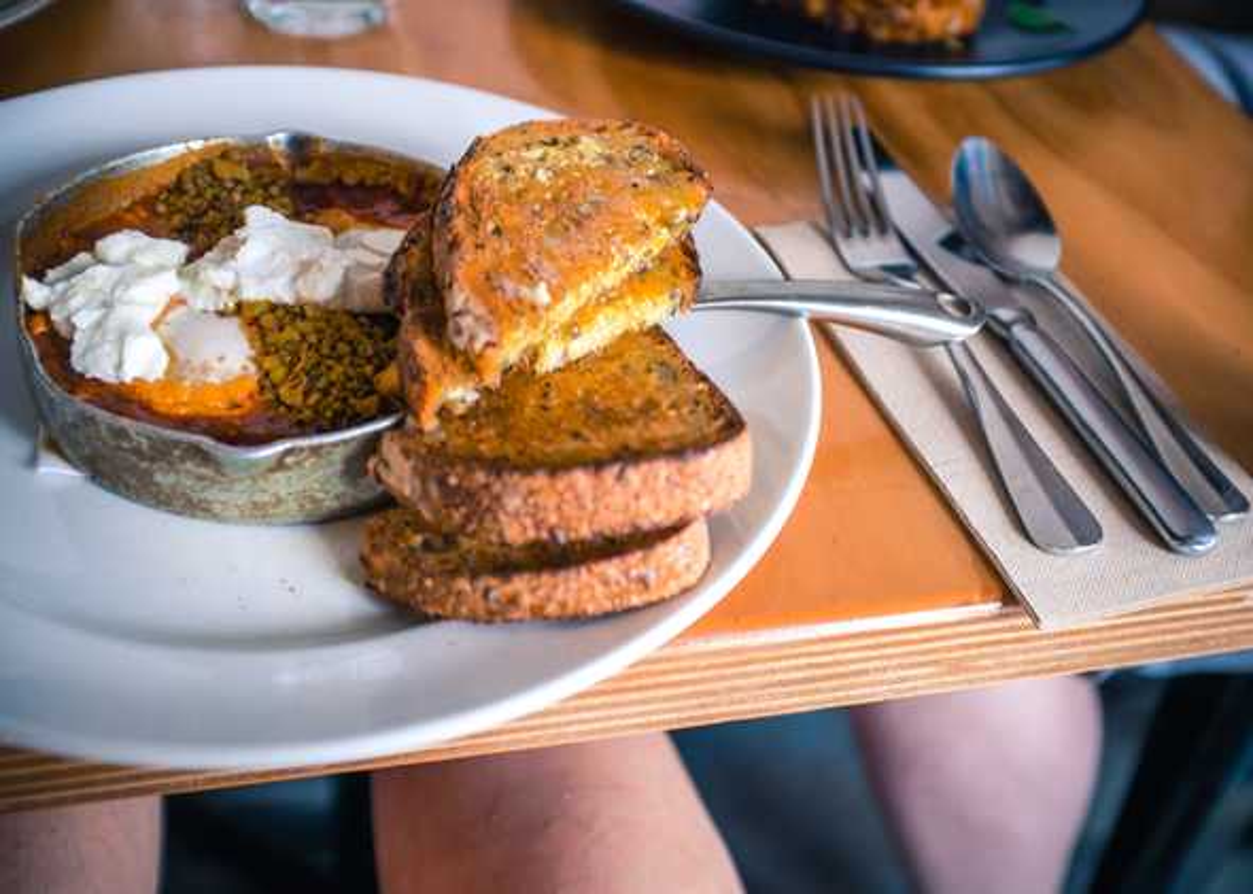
* **straight-line distance the round metal pan at <179, 451> to the spoon bowl at <1003, 211>:** 33.6 cm.
* **camera range to the round metal pan:** 53.2 cm.
* **the fork observed depth:** 68.6 cm.
* **the knife at <1050, 370> behind the point at <374, 563> (depth):** 10.4 cm.
* **which nearer the spoon bowl or the toasted bread slice at <576, 453>:** The toasted bread slice.
